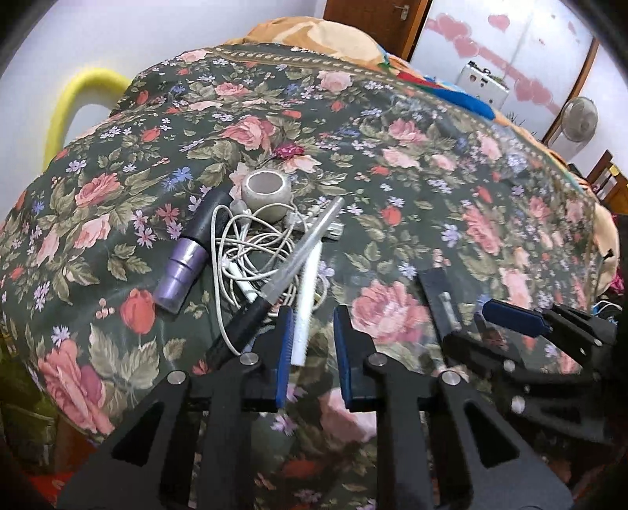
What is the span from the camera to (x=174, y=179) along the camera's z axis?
14.6cm

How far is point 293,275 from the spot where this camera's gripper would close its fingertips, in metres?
0.025

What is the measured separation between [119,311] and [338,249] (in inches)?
6.05

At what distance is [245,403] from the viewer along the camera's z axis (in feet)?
0.203

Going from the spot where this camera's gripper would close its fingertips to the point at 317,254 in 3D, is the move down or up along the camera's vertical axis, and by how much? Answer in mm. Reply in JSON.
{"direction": "up", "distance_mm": 34}

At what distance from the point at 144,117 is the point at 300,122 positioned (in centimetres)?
19.6

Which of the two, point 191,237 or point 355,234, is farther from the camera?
point 355,234

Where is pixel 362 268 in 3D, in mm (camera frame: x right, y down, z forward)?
(34, 11, 167)

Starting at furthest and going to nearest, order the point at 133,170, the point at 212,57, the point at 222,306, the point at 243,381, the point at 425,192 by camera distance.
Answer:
1. the point at 212,57
2. the point at 425,192
3. the point at 133,170
4. the point at 222,306
5. the point at 243,381

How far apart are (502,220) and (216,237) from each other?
311 mm

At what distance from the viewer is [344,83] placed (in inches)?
11.87

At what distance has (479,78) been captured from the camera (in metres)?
0.988

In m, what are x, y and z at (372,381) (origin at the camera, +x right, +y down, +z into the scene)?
(0.019, 0.042, 0.070)

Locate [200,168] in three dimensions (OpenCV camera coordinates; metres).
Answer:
(-0.087, -0.065, 0.162)

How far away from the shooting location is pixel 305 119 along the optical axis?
267 mm

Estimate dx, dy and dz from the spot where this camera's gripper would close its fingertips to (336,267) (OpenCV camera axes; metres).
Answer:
(0.015, -0.025, 0.035)

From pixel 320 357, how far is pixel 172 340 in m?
0.088

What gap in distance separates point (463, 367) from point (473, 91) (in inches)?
70.64

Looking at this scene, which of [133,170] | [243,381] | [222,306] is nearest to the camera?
[243,381]

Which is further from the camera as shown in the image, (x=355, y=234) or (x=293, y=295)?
(x=355, y=234)

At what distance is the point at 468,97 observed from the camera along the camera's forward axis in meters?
0.344

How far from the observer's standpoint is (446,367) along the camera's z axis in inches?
5.16

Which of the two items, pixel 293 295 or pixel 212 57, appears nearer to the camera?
pixel 293 295

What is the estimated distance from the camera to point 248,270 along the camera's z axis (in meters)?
0.146

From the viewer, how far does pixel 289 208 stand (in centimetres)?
16.6

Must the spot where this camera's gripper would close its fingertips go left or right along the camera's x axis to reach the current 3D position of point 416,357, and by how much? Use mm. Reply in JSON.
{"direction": "right", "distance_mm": 66}

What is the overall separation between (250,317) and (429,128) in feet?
1.126
